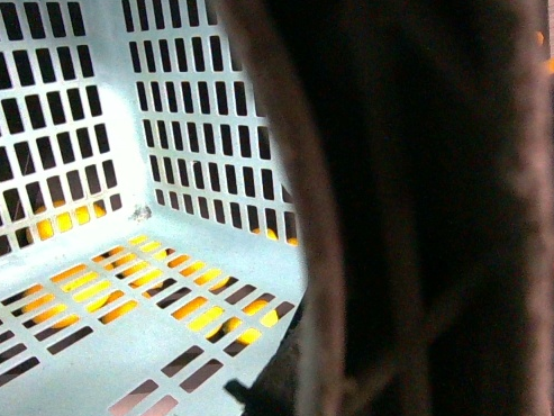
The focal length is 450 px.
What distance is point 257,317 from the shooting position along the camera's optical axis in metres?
0.244

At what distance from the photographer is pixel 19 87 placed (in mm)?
267

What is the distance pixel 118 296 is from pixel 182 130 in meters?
0.118

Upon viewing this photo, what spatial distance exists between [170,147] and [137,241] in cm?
7.2

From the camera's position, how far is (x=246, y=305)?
25.7cm

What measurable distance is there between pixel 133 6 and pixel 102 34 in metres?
0.030

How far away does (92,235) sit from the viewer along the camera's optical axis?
0.319 m

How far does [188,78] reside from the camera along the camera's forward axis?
0.279 metres

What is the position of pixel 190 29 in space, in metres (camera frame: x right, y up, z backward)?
(-0.051, 0.106, -0.264)

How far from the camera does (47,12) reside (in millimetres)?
269

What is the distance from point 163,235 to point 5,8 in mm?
169

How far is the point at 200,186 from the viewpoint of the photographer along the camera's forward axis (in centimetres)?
31.2

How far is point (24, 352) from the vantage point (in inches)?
10.16

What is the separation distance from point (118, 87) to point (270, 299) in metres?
0.178

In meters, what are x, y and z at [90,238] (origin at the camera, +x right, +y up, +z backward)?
(-0.130, -0.021, -0.318)

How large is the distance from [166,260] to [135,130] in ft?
0.312

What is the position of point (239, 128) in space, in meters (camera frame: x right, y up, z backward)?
(-0.023, 0.049, -0.277)

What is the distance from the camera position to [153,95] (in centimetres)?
30.4
